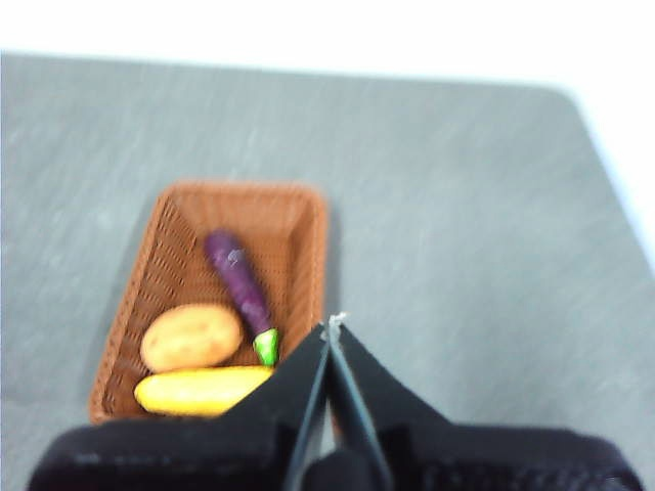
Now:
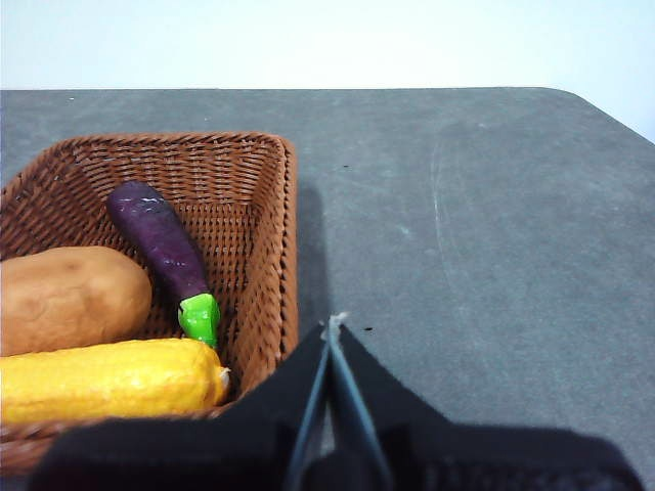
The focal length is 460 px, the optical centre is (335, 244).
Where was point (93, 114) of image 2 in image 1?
[165, 100]
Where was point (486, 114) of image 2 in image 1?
[493, 120]
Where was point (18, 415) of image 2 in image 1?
[188, 406]
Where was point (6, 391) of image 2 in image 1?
[181, 394]
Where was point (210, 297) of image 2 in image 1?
[274, 330]
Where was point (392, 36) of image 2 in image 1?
[422, 35]
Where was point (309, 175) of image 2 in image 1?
[337, 192]
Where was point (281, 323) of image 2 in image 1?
hidden
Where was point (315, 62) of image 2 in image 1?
[352, 52]
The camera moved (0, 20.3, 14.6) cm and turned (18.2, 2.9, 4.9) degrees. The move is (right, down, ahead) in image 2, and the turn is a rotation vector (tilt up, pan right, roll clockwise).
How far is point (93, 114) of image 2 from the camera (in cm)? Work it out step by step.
Match in image 1: (165, 100)
Lens distortion: small
Corrected for the turn = (165, 100) rotated by (-18.2, -2.9, -4.9) degrees = (140, 265)
Parallax in y = 265 - 114 = 151 px
Pixels from centre = 265 - 244 = 21 px
Depth = (focal length * move down - pixels from centre * move ahead) / parallax = (460 * 20.3 - 21 * 14.6) / 151 = (9338 - 306.6) / 151 = 9031.4 / 151 = 59.8 cm
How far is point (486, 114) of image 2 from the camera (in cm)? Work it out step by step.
Match in image 1: (493, 120)
Lens distortion: small
Corrected for the turn = (493, 120) rotated by (-18.2, -2.9, -4.9) degrees = (458, 258)
Parallax in y = 258 - 114 = 144 px
Pixels from centre = 258 - 244 = 14 px
Depth = (focal length * move down - pixels from centre * move ahead) / parallax = (460 * 20.3 - 14 * 14.6) / 144 = (9338 - 204.4) / 144 = 9133.6 / 144 = 63.4 cm
